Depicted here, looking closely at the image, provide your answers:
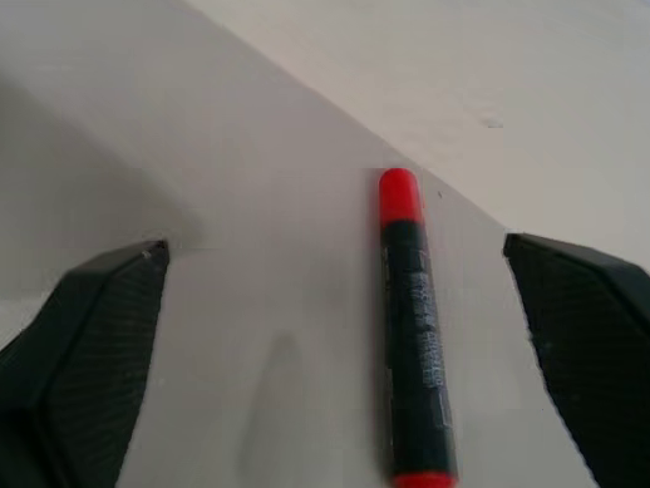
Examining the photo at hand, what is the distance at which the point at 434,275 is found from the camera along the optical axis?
0.185m

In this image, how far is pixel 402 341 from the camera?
0.521ft

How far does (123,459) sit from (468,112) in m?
0.241

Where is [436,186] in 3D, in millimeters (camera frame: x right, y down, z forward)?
(48, -25, 217)

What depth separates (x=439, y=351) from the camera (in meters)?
0.160

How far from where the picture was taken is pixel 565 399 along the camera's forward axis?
0.273 feet

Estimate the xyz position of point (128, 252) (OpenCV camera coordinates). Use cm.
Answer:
(-3.5, 0.2, 8.6)

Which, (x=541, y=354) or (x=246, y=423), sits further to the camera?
(x=246, y=423)

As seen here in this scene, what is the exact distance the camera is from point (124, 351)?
76 millimetres

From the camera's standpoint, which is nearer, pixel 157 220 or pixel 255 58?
pixel 157 220

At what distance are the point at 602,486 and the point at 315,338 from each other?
0.313 ft

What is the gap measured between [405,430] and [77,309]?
10.7 cm

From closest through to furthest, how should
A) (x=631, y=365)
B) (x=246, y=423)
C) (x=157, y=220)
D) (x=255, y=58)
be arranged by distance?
(x=631, y=365) → (x=246, y=423) → (x=157, y=220) → (x=255, y=58)

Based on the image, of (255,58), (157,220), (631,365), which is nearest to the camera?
(631,365)

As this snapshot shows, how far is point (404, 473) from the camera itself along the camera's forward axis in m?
0.138

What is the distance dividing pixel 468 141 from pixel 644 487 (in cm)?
20.0

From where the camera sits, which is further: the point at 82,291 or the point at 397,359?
the point at 397,359

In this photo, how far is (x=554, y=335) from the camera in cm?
8.6

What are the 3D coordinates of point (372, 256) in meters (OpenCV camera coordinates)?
(0.017, 0.005, 0.185)

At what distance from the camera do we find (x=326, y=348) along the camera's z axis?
0.521 feet

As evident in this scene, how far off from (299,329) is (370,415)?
0.111ft

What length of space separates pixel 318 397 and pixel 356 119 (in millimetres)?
137

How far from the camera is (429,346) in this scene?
15.7cm
